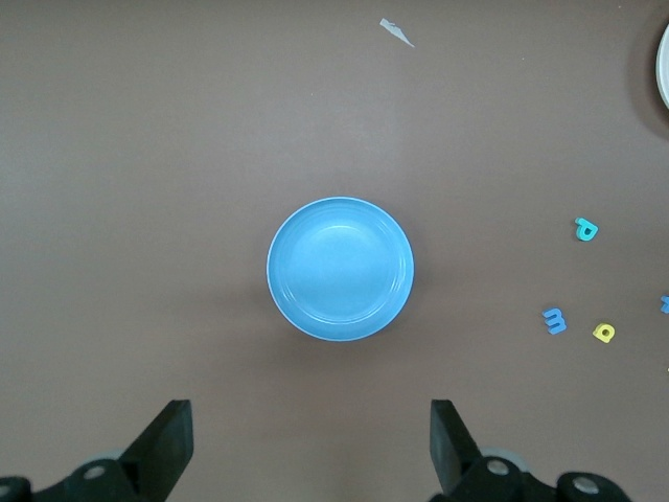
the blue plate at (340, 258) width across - 197 mm
